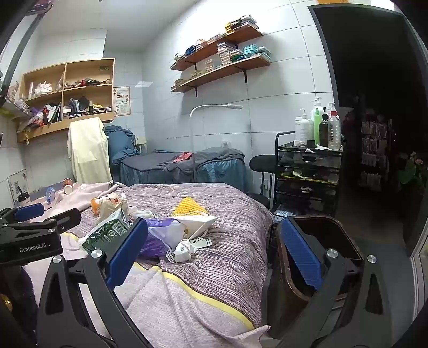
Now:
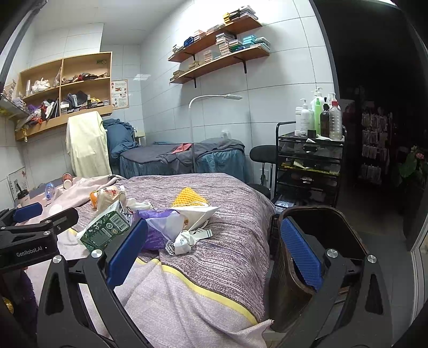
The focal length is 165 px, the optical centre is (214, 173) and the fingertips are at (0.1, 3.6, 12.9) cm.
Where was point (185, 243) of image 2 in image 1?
[185, 251]
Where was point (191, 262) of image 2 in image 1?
[190, 270]
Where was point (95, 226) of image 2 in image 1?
[98, 233]
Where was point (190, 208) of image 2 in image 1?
[190, 217]
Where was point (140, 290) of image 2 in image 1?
[141, 295]
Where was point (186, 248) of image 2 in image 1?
[186, 256]
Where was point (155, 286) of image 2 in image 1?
[156, 292]
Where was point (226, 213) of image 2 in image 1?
[226, 222]
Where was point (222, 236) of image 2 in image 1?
[221, 245]
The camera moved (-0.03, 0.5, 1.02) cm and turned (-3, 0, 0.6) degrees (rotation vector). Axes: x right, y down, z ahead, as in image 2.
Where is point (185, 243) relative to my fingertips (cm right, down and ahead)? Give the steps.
In image 1: (185, 251)
Lens distortion: small
Corrected for the turn = (185, 251) rotated by (3, 0, -0.6) degrees = (186, 241)
Parallax in y = 241 - 243 = -2 px, too small to triangulate
Depth ≈ 23.2 cm
Right of the camera ≈ -4.5 cm
Down from the camera ≈ 10.6 cm
From the fingertips = (right, down, depth) - fingertips = (-4.5, 10.6, 23.2) - (0.1, 3.6, 12.9) = (-4.6, 7.0, 10.3) cm
Would the fingertips close on that exact spot? no
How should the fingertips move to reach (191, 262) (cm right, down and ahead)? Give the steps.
In image 1: (190, 270)
Lens distortion: too large to triangulate
Depth ≈ 21.6 cm
Right of the camera ≈ -3.5 cm
Down from the camera ≈ 13.2 cm
From the fingertips = (right, down, depth) - fingertips = (-3.5, 13.2, 21.6) - (0.1, 3.6, 12.9) = (-3.6, 9.6, 8.7) cm
Would the fingertips close on that exact spot? no
